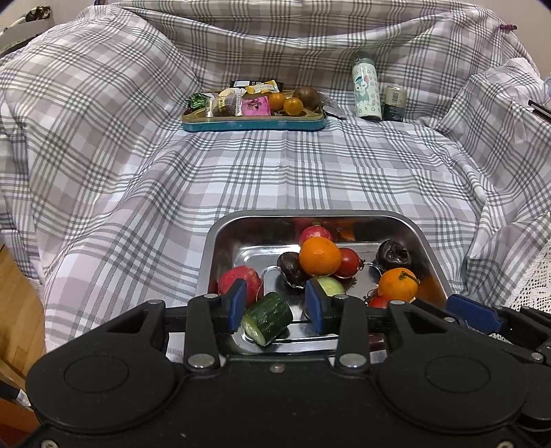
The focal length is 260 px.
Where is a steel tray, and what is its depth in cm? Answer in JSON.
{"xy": [251, 238], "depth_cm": 29.7}
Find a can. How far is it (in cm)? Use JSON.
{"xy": [395, 95], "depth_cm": 52.4}
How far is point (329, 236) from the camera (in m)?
0.278
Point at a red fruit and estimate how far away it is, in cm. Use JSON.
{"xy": [351, 262], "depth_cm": 25.8}
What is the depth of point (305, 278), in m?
0.242
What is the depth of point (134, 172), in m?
0.390
